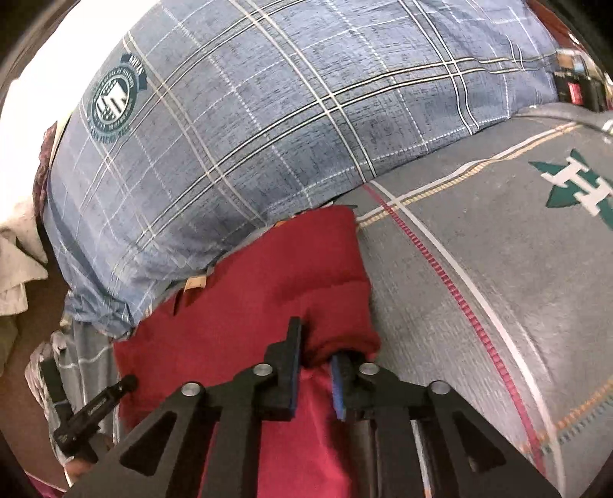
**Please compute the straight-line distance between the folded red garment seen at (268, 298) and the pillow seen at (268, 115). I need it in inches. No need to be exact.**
roughly 8 inches

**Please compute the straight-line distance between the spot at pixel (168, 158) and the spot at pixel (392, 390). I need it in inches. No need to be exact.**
roughly 13 inches

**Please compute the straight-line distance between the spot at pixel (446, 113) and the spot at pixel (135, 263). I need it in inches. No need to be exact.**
roughly 20 inches

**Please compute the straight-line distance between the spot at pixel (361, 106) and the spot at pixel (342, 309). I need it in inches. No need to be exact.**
roughly 8 inches

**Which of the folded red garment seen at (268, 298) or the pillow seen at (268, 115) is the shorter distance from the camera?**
the folded red garment

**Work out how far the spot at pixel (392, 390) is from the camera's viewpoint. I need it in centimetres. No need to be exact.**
roughly 7 centimetres

